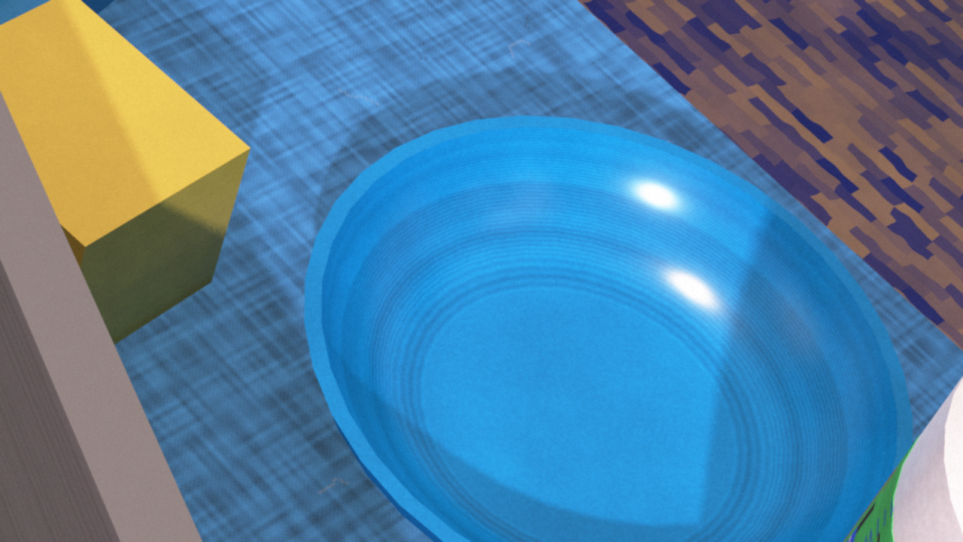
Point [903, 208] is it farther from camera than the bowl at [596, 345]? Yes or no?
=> Yes.
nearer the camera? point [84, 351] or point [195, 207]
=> Point [84, 351] is closest.
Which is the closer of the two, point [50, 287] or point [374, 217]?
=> Point [50, 287], by the look of it.
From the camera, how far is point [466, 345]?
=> Depth: 15.9 inches.
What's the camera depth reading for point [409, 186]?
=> 15.9 inches or so.
